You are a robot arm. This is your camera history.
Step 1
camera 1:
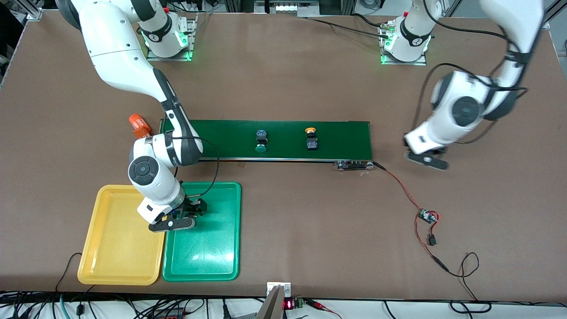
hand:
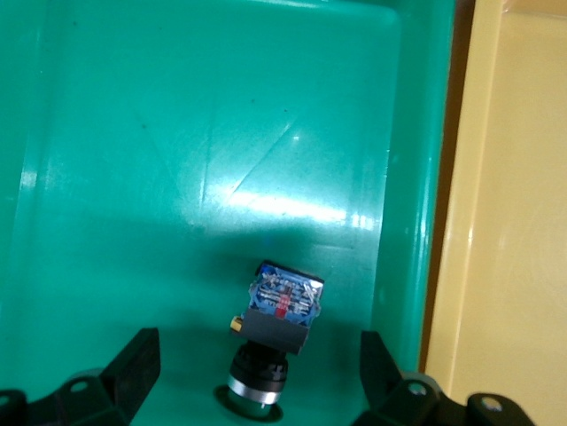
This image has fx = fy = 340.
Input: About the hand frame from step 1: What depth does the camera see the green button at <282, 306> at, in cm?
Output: 17.4 cm
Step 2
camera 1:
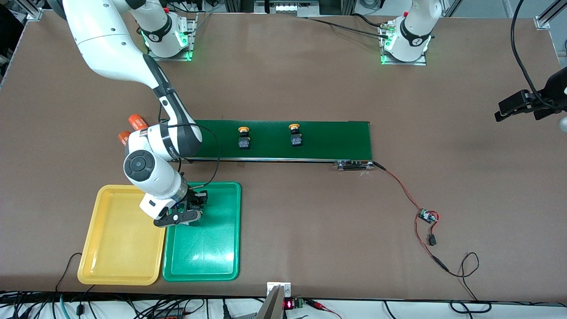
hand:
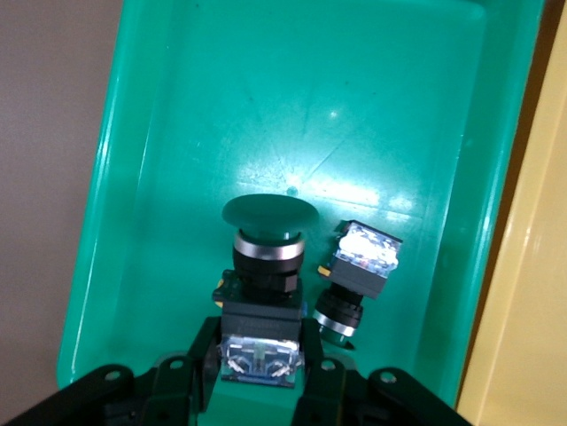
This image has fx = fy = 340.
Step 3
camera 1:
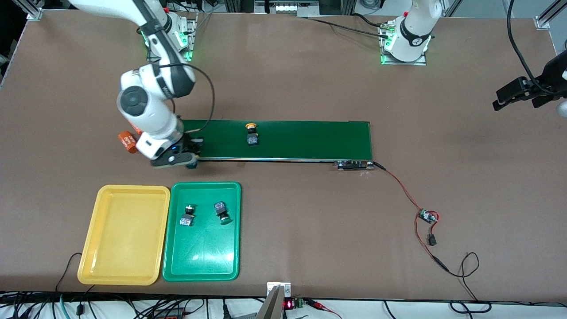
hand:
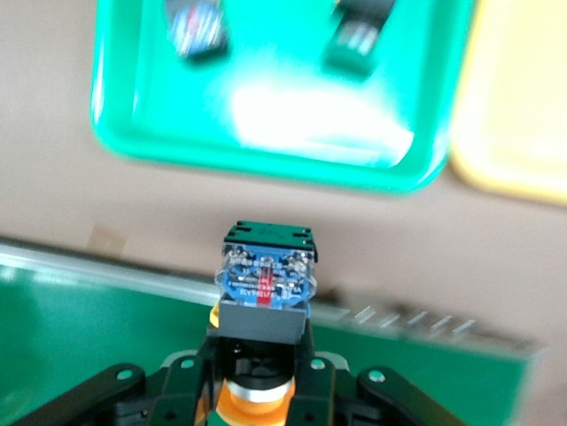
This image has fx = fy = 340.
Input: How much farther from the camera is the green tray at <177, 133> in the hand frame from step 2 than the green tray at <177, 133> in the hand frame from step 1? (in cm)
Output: 3.5 cm
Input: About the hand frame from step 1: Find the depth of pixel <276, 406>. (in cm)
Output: 18.3 cm
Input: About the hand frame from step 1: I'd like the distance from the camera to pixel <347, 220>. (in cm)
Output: 20.3 cm
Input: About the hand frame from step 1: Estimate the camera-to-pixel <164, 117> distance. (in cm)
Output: 20.3 cm
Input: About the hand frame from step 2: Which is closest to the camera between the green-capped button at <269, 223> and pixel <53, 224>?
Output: The green-capped button at <269, 223>
